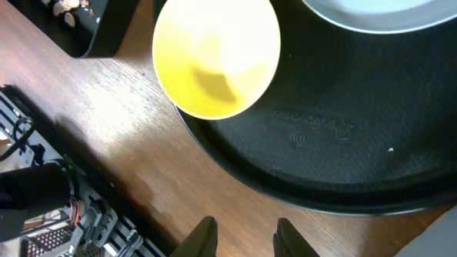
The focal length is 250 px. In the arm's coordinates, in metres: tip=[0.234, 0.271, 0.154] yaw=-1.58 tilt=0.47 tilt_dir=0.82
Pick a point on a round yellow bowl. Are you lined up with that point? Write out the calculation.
Round yellow bowl: at (216, 45)
Going straight down, the gripper lands at: (301, 156)
Error right in the picture ~ -0.088 m
Error up in the picture ~ 0.109 m
Picture right, in the arm's axes = (cos(yaw), sin(yaw)) = (cos(-1.58), sin(-1.58)) = (-0.009, -1.000)
Picture up, in the arm's axes = (-sin(yaw), cos(yaw)) = (1.000, -0.009)
Move = error right * picture right + error up * picture up = -0.088 * (-0.009, -1.000) + 0.109 * (1.000, -0.009) = (0.110, 0.087) m
New position = tip + move = (0.234, 0.271) + (0.110, 0.087) = (0.344, 0.358) m
Distance to move = sqrt(0.110**2 + 0.087**2) = 0.140 m
Lined up (within 0.02 m)? 0.140 >= 0.02, so no
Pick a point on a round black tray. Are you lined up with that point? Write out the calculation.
Round black tray: at (361, 138)
Going straight down, the gripper lands at: (301, 156)
Error right in the picture ~ 0.052 m
Error up in the picture ~ 0.020 m
Picture right, in the arm's axes = (cos(yaw), sin(yaw)) = (cos(-1.58), sin(-1.58)) = (-0.009, -1.000)
Picture up, in the arm's axes = (-sin(yaw), cos(yaw)) = (1.000, -0.009)
Move = error right * picture right + error up * picture up = 0.052 * (-0.009, -1.000) + 0.020 * (1.000, -0.009) = (0.020, -0.052) m
New position = tip + move = (0.234, 0.271) + (0.020, -0.052) = (0.254, 0.219) m
Distance to move = sqrt(0.020**2 + (-0.052)**2) = 0.056 m
Lined up (within 0.02 m)? 0.056 >= 0.02, so no
